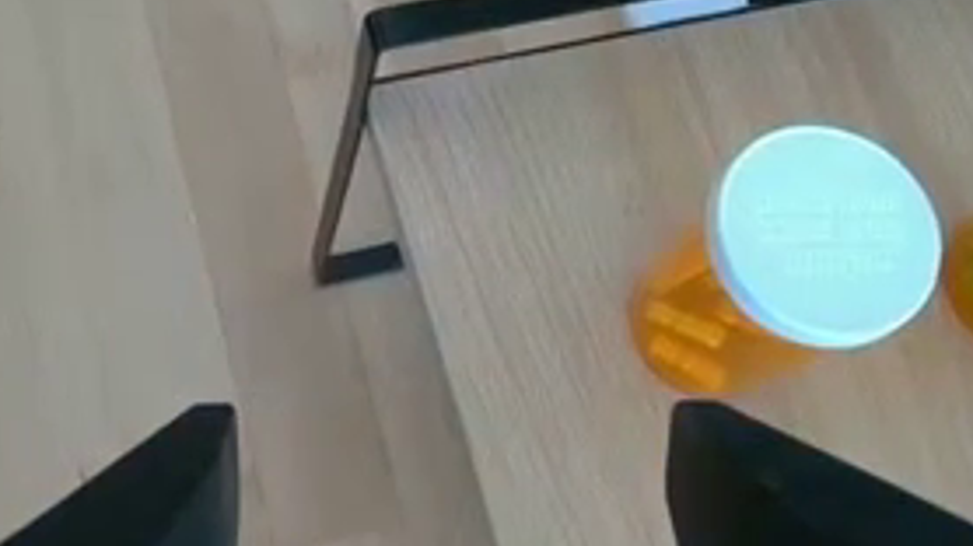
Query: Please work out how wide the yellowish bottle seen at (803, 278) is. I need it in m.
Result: 0.041 meters
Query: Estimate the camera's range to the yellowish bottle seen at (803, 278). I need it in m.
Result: 0.222 meters
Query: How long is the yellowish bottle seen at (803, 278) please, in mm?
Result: 74 millimeters
